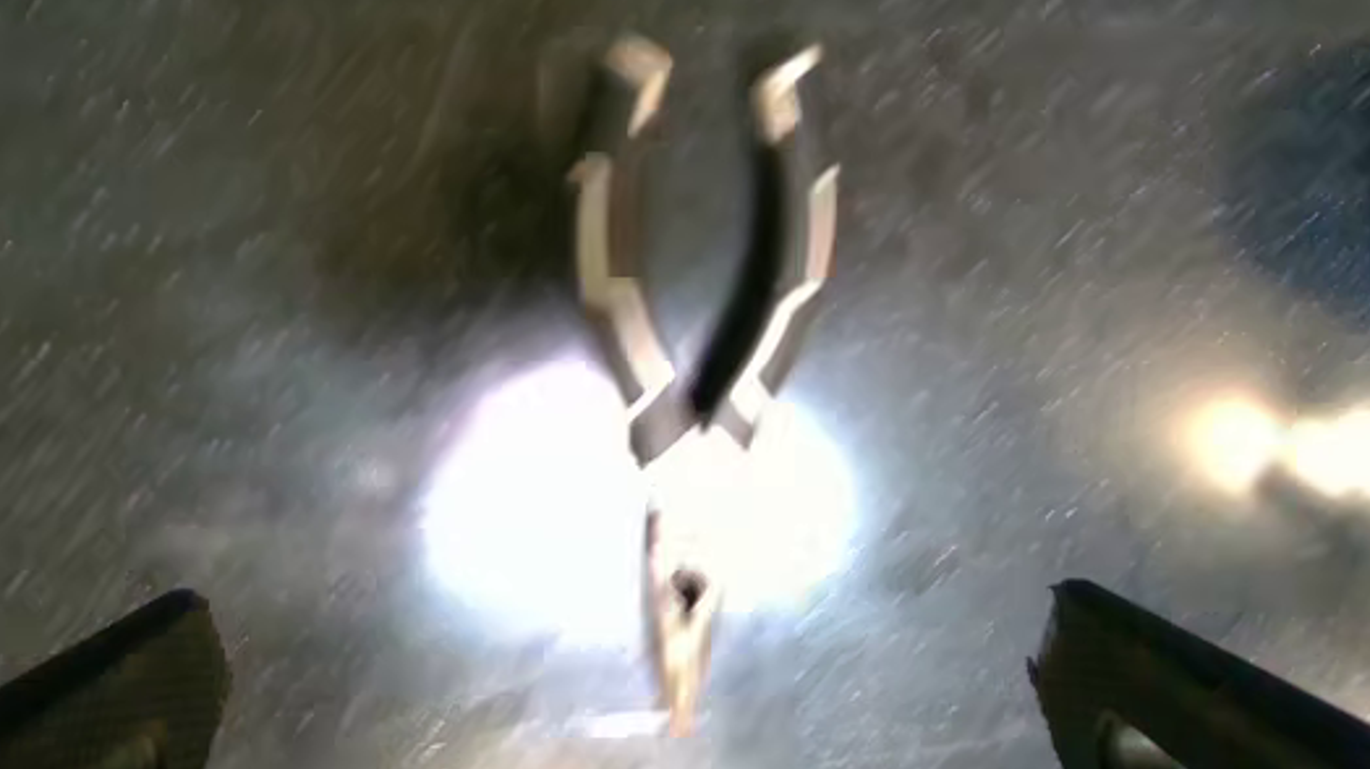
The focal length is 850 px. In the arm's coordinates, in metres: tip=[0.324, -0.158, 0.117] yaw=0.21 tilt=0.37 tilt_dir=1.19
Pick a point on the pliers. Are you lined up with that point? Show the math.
Pliers: at (694, 417)
Where the gripper would land: (545, 415)
Error right in the picture ≈ 0.034 m
Error up in the picture ≈ -0.001 m
Picture right, in the arm's axes = (cos(yaw), sin(yaw)) = (cos(0.21), sin(0.21)) = (0.978, 0.208)
Picture up, in the arm's axes = (-sin(yaw), cos(yaw)) = (-0.208, 0.978)
Move = error right * picture right + error up * picture up = 0.034 * (0.978, 0.208) + (-0.001) * (-0.208, 0.978) = (0.033, 0.006) m
Target = tip + move = (0.324, -0.158) + (0.033, 0.006) = (0.357, -0.152) m
Distance to move = sqrt(0.033^2 + 0.006^2) = 0.034 m
Lined up (within 0.02 m)? 0.034 >= 0.02, so no
